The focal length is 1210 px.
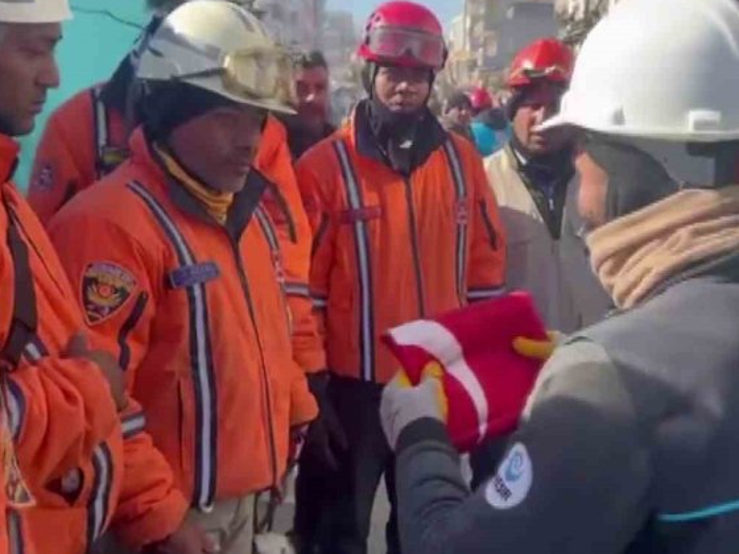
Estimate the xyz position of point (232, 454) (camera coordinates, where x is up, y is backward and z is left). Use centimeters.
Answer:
(-45, -309, 35)

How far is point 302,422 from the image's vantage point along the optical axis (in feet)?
11.8

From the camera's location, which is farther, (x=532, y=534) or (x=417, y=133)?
(x=417, y=133)

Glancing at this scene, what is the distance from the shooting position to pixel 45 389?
7.05 feet

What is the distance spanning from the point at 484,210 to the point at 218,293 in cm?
192

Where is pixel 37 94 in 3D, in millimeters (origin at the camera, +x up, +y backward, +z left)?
(402, -2712, 730)

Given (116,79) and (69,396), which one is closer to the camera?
(69,396)

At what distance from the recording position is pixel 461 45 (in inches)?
2688

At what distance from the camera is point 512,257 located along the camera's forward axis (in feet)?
16.8

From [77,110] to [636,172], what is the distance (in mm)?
2691

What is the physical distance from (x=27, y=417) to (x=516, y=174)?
336cm

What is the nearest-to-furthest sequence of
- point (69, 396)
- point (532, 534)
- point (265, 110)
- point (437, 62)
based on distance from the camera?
1. point (532, 534)
2. point (69, 396)
3. point (265, 110)
4. point (437, 62)

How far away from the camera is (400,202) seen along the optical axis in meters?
4.54

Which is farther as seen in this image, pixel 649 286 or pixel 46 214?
pixel 46 214

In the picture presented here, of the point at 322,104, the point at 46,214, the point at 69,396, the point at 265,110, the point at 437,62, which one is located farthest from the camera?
the point at 322,104

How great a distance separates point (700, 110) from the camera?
2003 mm

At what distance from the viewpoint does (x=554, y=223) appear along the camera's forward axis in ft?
16.7

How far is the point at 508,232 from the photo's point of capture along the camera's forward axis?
5132 millimetres

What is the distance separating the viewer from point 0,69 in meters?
2.66

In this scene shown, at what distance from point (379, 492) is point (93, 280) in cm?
388

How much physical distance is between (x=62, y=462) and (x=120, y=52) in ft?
11.8

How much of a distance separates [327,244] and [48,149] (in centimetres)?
106

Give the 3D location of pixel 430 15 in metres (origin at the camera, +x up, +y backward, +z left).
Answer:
(1.06, -4.91, -0.25)
